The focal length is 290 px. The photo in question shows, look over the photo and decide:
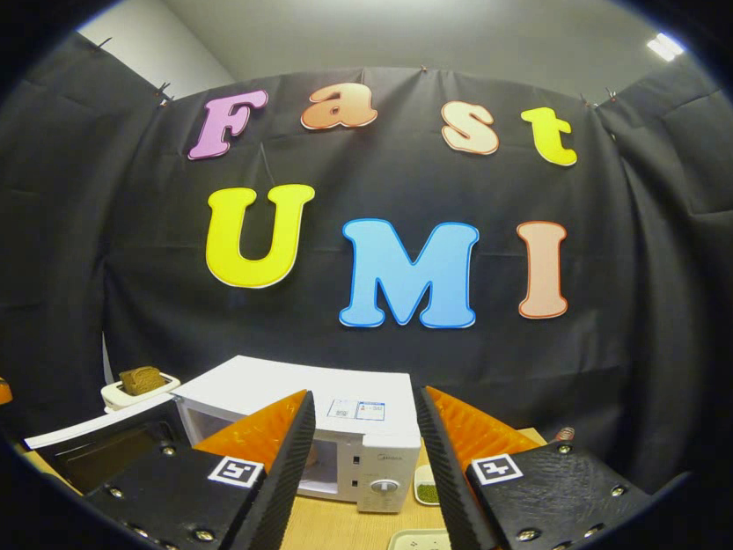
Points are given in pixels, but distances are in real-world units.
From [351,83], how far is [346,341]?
0.81m

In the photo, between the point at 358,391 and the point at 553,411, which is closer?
the point at 358,391

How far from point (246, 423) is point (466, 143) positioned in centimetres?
76.0

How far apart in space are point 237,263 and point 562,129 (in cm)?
102.4

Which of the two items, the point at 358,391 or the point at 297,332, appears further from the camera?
the point at 297,332

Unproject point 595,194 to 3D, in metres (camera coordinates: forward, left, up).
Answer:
(0.572, -0.655, 0.263)

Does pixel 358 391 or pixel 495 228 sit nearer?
pixel 358 391

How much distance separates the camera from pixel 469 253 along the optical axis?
2.015ft

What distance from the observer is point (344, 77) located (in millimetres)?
646

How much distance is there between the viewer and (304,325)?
61.8 centimetres

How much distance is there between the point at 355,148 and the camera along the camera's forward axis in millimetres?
627

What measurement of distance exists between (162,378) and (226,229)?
42.0 cm

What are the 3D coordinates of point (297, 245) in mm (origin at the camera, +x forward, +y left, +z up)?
(623, 156, 75)

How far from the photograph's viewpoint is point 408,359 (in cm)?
61.2

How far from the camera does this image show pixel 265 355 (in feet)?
2.01

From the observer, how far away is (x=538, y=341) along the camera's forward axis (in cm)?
58.7

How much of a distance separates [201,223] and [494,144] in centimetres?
80.3

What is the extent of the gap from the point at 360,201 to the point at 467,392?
579 millimetres

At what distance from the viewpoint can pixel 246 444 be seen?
3.25 inches

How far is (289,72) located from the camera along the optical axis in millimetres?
660

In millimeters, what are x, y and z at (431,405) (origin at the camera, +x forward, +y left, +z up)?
(122, -32, -73)
